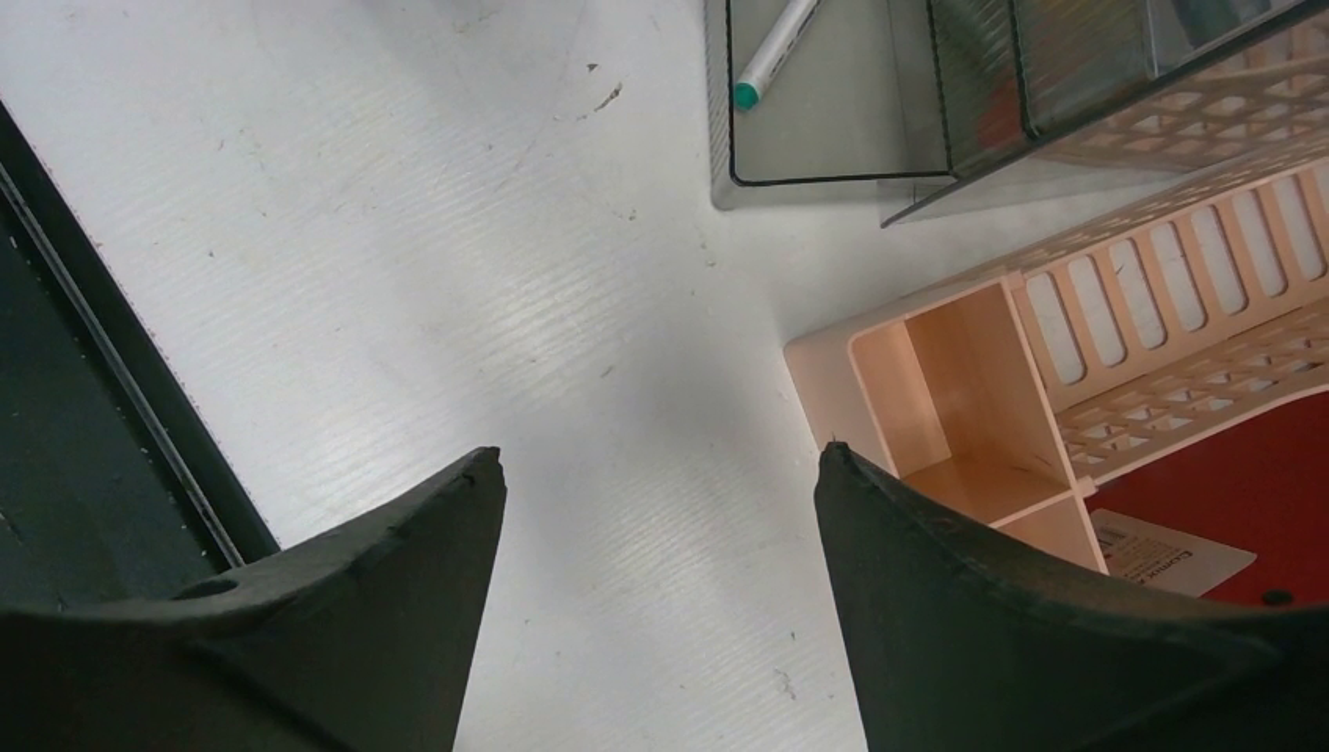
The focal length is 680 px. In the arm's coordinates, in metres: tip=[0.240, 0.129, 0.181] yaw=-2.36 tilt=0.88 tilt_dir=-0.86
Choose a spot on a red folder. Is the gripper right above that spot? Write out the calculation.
Red folder: at (1256, 470)
Going straight down, the gripper lands at: (632, 419)
Offset right in the picture: about 0.270 m
Offset up in the picture: about -0.020 m
Picture right, in the arm's axes = (cos(yaw), sin(yaw)) = (cos(-2.36), sin(-2.36)) = (-0.710, -0.704)
Picture up, in the arm's axes = (-sin(yaw), cos(yaw)) = (0.704, -0.710)
Move = offset right * picture right + offset up * picture up = 0.270 * (-0.710, -0.704) + (-0.020) * (0.704, -0.710) = (-0.206, -0.176) m
Goal = tip + move = (0.240, 0.129) + (-0.206, -0.176) = (0.034, -0.047) m
Distance to move = sqrt((-0.206)^2 + (-0.176)^2) = 0.271 m
Lined up (within 0.02 m)? 0.271 >= 0.02, so no
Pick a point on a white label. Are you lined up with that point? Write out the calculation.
White label: at (1166, 552)
Going straight down, the gripper lands at: (632, 419)
Offset right in the picture: about 0.212 m
Offset up in the picture: about -0.050 m
Picture right, in the arm's axes = (cos(yaw), sin(yaw)) = (cos(-2.36), sin(-2.36)) = (-0.710, -0.704)
Picture up, in the arm's axes = (-sin(yaw), cos(yaw)) = (0.704, -0.710)
Move = offset right * picture right + offset up * picture up = 0.212 * (-0.710, -0.704) + (-0.050) * (0.704, -0.710) = (-0.186, -0.114) m
Goal = tip + move = (0.240, 0.129) + (-0.186, -0.114) = (0.054, 0.015) m
Distance to move = sqrt((-0.186)^2 + (-0.114)^2) = 0.218 m
Lined up (within 0.02 m)? 0.218 >= 0.02, so no
